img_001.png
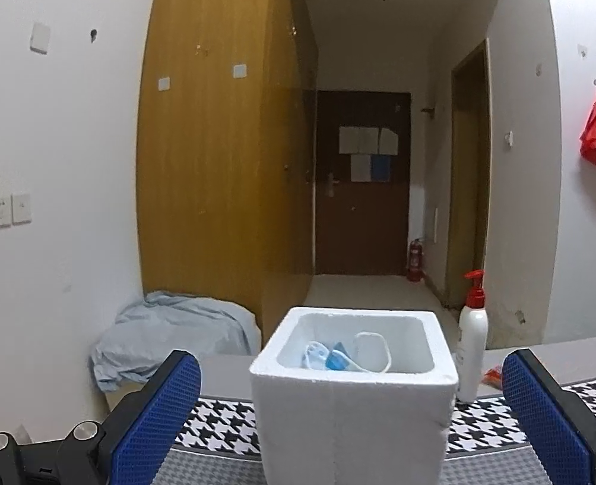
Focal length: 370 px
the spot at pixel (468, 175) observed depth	2.6 m
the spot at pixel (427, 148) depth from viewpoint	3.5 m
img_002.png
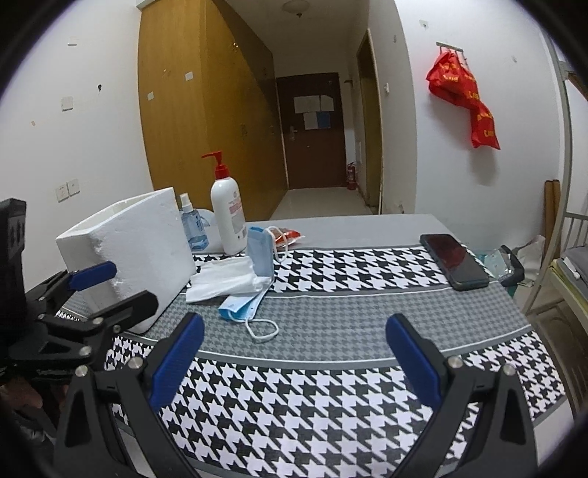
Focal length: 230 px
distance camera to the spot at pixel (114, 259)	0.2 m
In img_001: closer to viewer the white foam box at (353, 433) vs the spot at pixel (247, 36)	the white foam box at (353, 433)
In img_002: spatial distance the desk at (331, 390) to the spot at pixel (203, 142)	1.5 m
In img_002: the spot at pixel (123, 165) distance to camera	1.1 m
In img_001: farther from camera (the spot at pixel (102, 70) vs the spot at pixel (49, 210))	the spot at pixel (102, 70)
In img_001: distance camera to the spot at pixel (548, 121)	1.3 m
